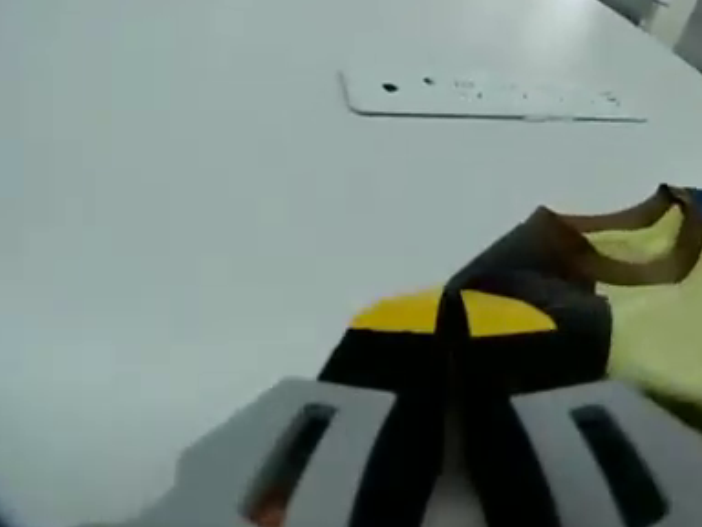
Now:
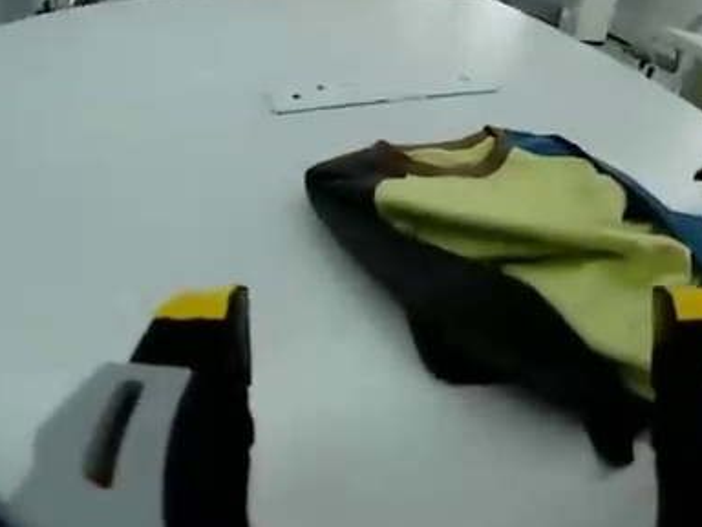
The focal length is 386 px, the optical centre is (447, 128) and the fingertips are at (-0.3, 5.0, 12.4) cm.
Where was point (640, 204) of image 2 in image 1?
out of view
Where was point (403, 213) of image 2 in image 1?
[646, 391]
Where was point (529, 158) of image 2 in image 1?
out of view
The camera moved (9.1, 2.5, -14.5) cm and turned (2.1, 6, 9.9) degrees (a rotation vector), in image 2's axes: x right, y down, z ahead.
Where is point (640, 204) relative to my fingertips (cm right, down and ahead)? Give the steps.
Same point in image 1: out of view, so can't triangulate
Depth by eye ~ 24.9 cm
Right of the camera ~ 13.9 cm
Down from the camera ~ 5.4 cm
From the fingertips = (right, down, depth) - fingertips = (13.9, 5.4, 24.9) - (-0.3, 5.0, 12.4) = (14.2, 0.4, 12.5) cm
Between the fingers? no
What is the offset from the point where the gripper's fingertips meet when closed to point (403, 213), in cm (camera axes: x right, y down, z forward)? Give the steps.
Same point in image 1: (646, 391)
Lens distortion: too large to triangulate
Depth by eye ~ 24.2 cm
Right of the camera = (x - centre x) * depth / focal length = (403 - 447) * 24.2 / 386 = -2.8 cm
Down from the camera = (y - centre y) * depth / focal length = (213 - 128) * 24.2 / 386 = 5.3 cm
From the fingertips = (right, down, depth) - fingertips = (-2.8, 5.3, 24.2) - (-0.3, 5.0, 12.4) = (-2.5, 0.3, 11.8) cm
Between the fingers? no
